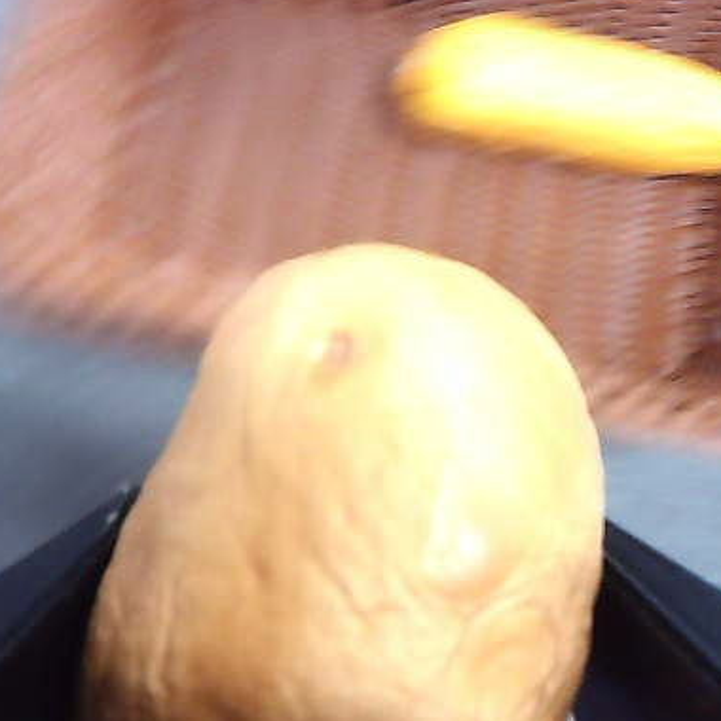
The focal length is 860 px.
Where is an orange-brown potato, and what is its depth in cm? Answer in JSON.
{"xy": [353, 547], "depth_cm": 7.8}
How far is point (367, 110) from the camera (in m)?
0.381
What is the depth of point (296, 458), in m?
0.083
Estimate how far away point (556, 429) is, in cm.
9.2
